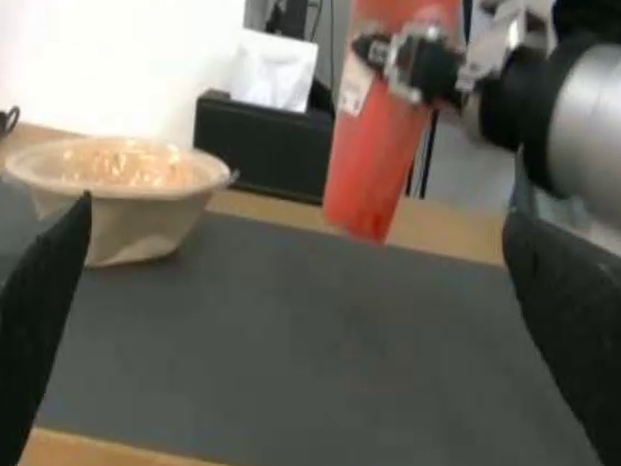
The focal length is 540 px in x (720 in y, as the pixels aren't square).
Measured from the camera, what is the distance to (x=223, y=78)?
0.89 m

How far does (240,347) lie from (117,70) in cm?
61.1

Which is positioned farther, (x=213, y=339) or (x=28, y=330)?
(x=213, y=339)

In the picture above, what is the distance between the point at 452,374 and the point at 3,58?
2.734 feet

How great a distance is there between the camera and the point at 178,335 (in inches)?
15.70

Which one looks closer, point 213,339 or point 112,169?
point 213,339

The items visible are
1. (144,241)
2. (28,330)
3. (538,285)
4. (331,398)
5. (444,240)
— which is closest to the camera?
(28,330)

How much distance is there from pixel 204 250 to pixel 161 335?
0.16 metres

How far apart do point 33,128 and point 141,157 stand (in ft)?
1.44

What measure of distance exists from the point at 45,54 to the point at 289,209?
490 millimetres

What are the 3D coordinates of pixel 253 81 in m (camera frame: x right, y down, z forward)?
(-0.088, -0.171, 0.806)

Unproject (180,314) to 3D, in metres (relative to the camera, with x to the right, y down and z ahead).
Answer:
(-0.106, 0.050, 0.428)

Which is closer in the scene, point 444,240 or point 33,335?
point 33,335

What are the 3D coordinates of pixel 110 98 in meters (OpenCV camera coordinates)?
(-0.343, -0.173, 0.886)

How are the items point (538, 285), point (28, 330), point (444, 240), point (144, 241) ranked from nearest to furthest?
1. point (28, 330)
2. point (538, 285)
3. point (144, 241)
4. point (444, 240)

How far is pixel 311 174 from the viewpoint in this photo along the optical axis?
76.5 centimetres

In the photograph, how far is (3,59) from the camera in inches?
34.22

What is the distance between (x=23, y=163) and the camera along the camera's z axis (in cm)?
44.1

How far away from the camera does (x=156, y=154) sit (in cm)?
55.6

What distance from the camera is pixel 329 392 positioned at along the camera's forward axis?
1.233 ft

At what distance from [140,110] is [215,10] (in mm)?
181

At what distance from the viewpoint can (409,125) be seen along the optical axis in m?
0.41

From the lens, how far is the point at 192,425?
12.55 inches
